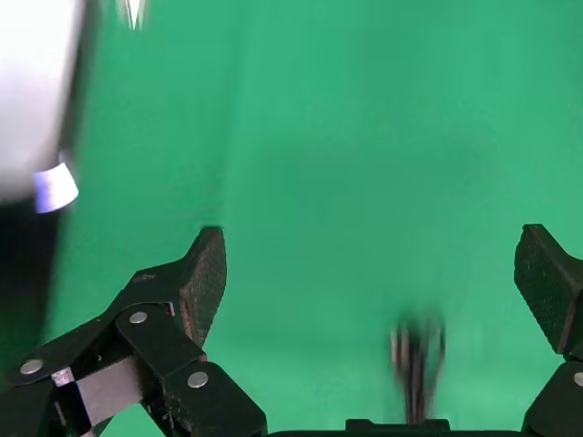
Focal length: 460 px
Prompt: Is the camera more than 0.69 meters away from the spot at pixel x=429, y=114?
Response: Nope

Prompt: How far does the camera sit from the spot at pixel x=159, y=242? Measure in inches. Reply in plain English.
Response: The estimated depth of the spot at pixel x=159, y=242 from the camera is 12.5 inches.

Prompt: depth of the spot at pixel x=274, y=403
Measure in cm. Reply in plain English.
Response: In this image, the depth of the spot at pixel x=274, y=403 is roughly 32.2 centimeters.

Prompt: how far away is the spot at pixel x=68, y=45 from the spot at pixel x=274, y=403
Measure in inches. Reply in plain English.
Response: Going straight from the spot at pixel x=274, y=403 to the spot at pixel x=68, y=45 covers 10.9 inches.

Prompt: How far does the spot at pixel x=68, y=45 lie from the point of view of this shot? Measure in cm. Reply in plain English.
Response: The spot at pixel x=68, y=45 sits 31.4 centimeters from the camera.

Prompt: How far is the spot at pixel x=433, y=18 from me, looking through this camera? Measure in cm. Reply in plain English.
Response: The estimated depth of the spot at pixel x=433, y=18 from the camera is 31.8 centimeters.

